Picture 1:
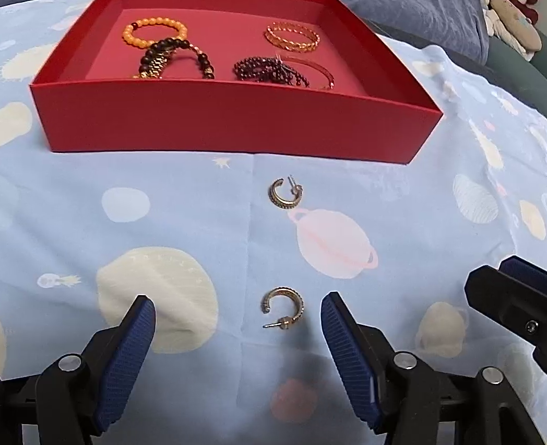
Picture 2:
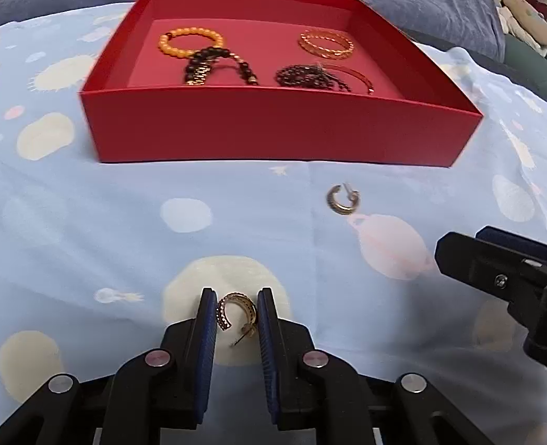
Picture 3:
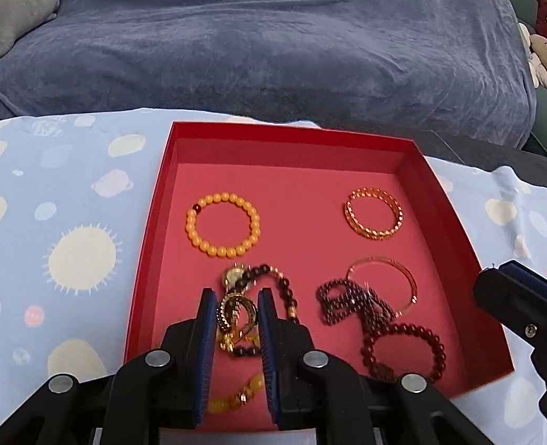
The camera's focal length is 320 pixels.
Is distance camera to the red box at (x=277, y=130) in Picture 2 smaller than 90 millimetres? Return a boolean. false
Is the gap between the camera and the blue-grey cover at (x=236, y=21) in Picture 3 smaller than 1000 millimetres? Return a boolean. true
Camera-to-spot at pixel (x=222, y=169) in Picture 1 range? 172 millimetres
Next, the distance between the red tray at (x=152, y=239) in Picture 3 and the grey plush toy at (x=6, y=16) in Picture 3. 979 millimetres
